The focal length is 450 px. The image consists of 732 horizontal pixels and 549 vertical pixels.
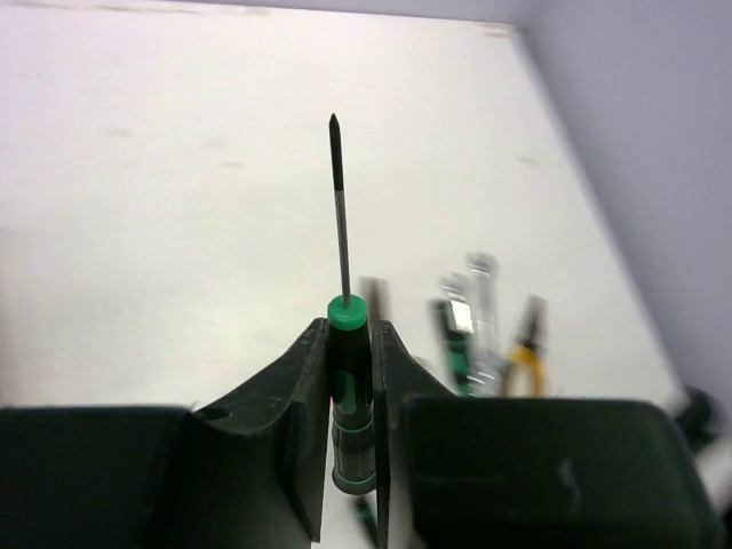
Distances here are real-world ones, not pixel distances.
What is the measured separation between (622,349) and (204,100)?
0.601m

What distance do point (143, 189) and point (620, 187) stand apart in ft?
2.236

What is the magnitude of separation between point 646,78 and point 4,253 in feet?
2.635

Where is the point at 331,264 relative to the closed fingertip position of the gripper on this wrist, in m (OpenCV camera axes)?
(-0.033, -0.033, 0.311)

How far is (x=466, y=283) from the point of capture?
52.3cm

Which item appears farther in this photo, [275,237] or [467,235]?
[467,235]

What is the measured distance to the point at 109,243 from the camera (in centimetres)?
38.2

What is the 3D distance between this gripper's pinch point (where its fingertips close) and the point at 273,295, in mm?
290

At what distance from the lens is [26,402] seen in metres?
0.328

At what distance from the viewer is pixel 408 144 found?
0.550m

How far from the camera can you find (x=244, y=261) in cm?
42.5

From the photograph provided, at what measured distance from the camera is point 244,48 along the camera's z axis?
1.624 feet

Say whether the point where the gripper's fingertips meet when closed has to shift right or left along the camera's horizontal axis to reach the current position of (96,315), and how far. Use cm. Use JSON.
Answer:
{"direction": "left", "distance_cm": 21.7}

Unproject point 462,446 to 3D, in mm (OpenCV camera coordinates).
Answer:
(7, 12, 32)

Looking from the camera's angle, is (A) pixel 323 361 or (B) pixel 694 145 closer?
(A) pixel 323 361

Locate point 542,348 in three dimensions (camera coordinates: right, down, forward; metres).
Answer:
(0.211, 0.082, 0.542)

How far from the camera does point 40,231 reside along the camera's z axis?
14.33 inches

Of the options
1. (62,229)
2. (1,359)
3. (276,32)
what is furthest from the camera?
(276,32)

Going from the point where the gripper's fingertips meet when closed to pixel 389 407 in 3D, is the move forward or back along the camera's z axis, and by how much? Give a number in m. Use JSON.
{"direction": "back", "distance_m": 0.073}

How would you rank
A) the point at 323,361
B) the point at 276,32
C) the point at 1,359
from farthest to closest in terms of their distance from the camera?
the point at 276,32
the point at 1,359
the point at 323,361

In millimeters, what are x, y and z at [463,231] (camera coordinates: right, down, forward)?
(115, -60, 544)

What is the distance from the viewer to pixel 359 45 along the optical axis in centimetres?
56.6

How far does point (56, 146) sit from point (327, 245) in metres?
0.257

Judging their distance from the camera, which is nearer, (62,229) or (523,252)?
(62,229)

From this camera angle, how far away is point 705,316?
2.095 ft

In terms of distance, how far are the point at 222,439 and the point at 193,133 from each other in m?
0.459

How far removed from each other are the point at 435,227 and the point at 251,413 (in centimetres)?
47.4
